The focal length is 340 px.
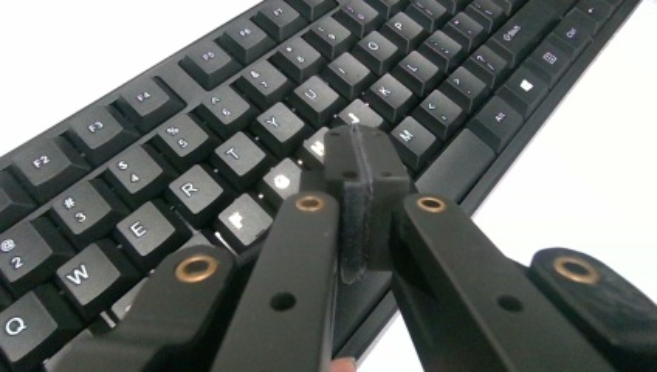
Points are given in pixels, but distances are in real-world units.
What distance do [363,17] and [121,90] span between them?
0.102 metres

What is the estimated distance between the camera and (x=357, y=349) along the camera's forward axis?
3.98 inches

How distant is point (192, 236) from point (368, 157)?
0.060 m

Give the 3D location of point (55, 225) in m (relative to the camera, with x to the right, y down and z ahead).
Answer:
(-0.085, 0.012, 0.104)

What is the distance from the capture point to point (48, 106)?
0.138m

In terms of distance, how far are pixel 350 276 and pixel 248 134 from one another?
0.212 ft

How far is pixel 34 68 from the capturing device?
0.145 meters

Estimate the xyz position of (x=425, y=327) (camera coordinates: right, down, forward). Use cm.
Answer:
(2.0, 2.9, 7.0)

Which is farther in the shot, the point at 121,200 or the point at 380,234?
the point at 121,200

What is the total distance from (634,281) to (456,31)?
12.6 centimetres

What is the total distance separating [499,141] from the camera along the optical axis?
13.2 cm

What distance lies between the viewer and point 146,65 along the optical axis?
15.1 centimetres

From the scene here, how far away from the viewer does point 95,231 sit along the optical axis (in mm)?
102

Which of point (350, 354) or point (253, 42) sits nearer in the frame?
point (350, 354)

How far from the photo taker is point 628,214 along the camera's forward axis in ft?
0.476

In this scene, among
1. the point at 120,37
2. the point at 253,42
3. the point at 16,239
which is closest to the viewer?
the point at 16,239

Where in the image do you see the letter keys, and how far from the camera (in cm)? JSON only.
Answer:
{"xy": [194, 192], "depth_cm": 10.8}

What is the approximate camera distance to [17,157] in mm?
106
